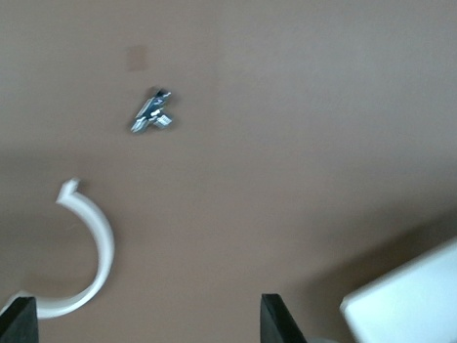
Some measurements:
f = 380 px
Prompt: I'm aiming for the white curved strip @ 49,307: left or right from here?
Response: Left

Prompt: Please estimate how far the white curved strip @ 49,307 lies ahead of the gripper tips along its pointing axis. A rough figure will do. Say it as you would aloud.
Response: Twelve inches

Prompt: In the end effector frame, what up/down move lines me up with the white curved strip @ 49,307? A rough figure will do. Say it as you would aloud.
Response: Six inches down

